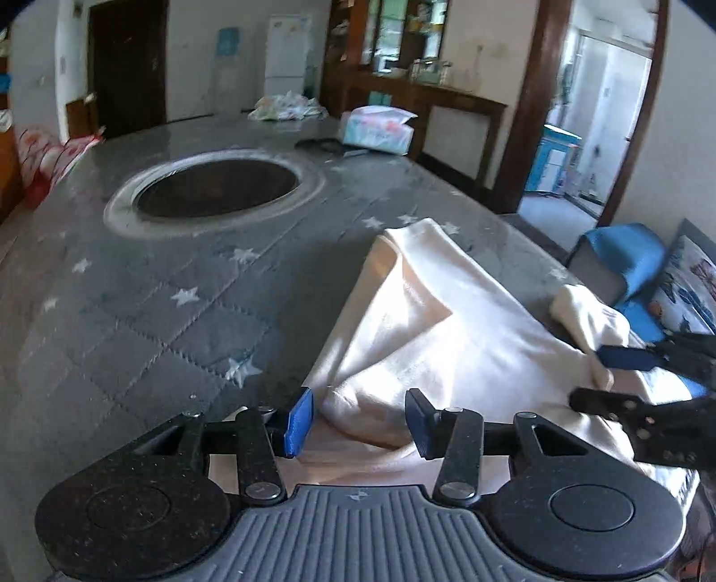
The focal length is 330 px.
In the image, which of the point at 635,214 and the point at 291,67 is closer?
the point at 635,214

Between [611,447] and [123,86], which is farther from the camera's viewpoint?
[123,86]

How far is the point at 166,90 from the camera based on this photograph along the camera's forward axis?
283.1cm

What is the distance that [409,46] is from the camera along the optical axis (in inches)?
90.36

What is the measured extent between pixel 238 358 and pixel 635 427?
0.246 m

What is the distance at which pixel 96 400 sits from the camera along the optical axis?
0.504 feet

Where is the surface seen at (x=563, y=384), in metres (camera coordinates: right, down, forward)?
(0.146, 0.050, 0.203)

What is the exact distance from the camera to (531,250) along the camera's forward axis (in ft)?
1.181

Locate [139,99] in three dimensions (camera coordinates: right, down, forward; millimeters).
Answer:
(-2694, -2616, 2732)

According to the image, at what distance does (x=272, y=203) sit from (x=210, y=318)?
196 mm

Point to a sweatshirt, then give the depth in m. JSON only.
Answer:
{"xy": [447, 323], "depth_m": 0.213}

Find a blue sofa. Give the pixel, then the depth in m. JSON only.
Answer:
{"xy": [626, 260], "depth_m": 0.749}

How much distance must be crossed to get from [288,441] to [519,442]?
6.8 cm

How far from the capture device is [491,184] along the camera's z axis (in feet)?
6.727

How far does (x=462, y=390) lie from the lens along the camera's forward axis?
19.3 centimetres

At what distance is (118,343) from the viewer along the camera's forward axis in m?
0.188

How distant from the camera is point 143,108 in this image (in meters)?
2.837

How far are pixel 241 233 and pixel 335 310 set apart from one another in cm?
14.2

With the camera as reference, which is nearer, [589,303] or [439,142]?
[589,303]
